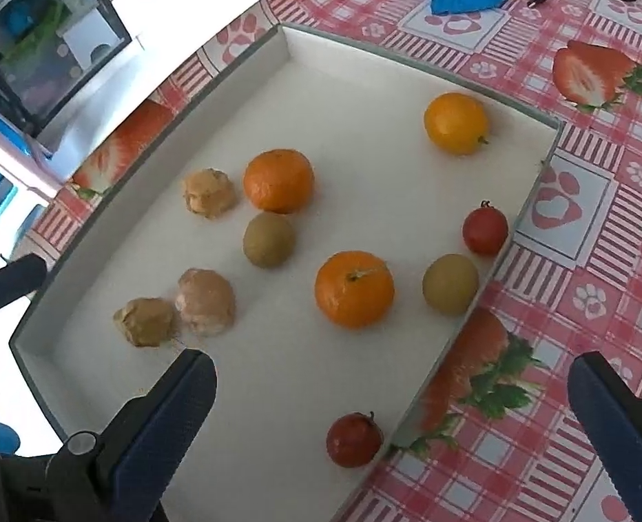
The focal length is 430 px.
[request] Pixel [254, 337] and the red-and-white checked strawberry-print tablecloth at [627, 201]: distance?
[reply] Approx. 22.1 centimetres
[request] Find the real distance, not the image one, between pixel [42, 252] and pixel [485, 170].
[reply] Approx. 29.8 centimetres
[request] Does pixel [274, 280] fall at a range of less than 10 centimetres from the camera? Return a boolean.
[reply] False
[request] how far is it pixel [107, 103] to pixel [274, 280]
[reply] Approx. 137.1 centimetres
[request] Compute the depth of the red-and-white checked strawberry-print tablecloth at [627, 201] in camera coordinates.
[reply] Approx. 19.6 centimetres
[request] How far from the camera would you say pixel [485, 170] is?
[reply] Approx. 22.2 centimetres
